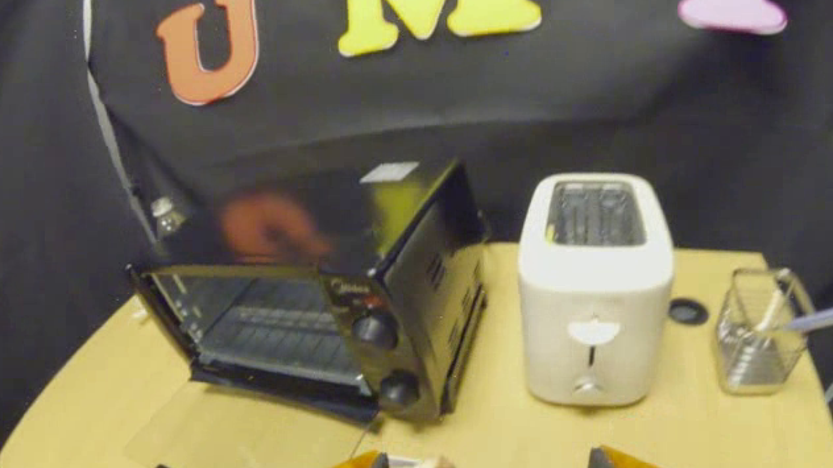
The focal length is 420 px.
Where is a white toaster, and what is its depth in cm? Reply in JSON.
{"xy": [587, 357], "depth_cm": 32.4}
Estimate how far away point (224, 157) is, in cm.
78.5
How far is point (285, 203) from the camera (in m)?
0.404
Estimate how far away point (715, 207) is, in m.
0.611
